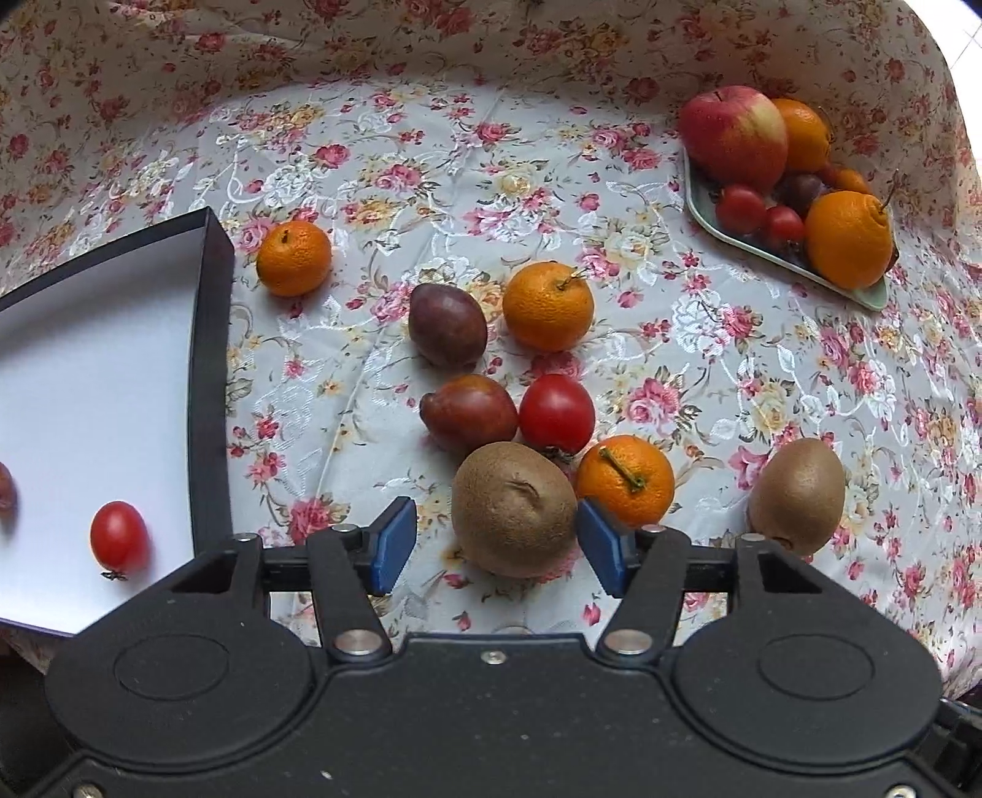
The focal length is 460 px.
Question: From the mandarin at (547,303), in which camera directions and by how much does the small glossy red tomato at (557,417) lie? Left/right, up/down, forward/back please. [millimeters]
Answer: 3 millimetres right; 49 millimetres down; 8 millimetres back

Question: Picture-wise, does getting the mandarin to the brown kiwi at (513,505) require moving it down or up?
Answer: down

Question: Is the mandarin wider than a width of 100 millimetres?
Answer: no

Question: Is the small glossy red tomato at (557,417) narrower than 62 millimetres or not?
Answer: yes

